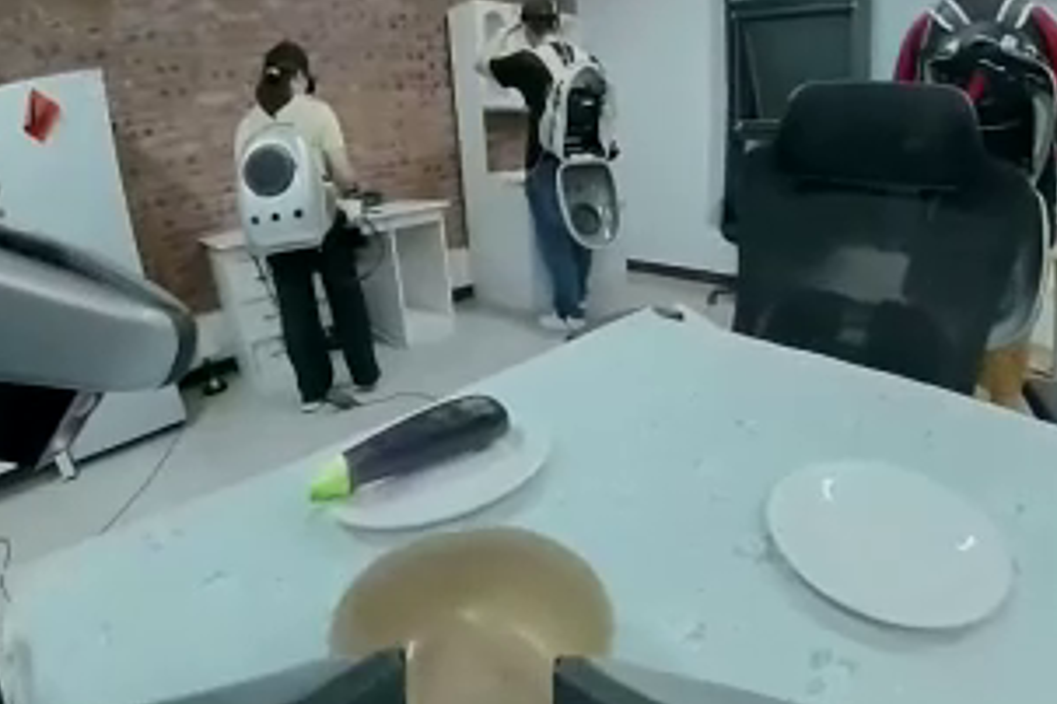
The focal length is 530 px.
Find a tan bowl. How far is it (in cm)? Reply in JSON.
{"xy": [474, 611], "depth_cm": 24.6}
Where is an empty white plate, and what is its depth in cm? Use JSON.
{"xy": [887, 544], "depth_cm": 26.3}
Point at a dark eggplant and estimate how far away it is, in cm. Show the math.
Location: (421, 446)
Endpoints: (319, 474), (505, 412)
Size in the image = √((505 - 319)² + (474 - 412)²) = 196 px
Actual size ≈ 14.4 cm
Distance from the camera = focal length · actual size / size in the image = 530 · 14.4 / 196 = 38.9 cm
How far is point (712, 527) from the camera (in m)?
0.310
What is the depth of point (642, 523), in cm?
32.2
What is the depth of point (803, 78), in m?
2.806
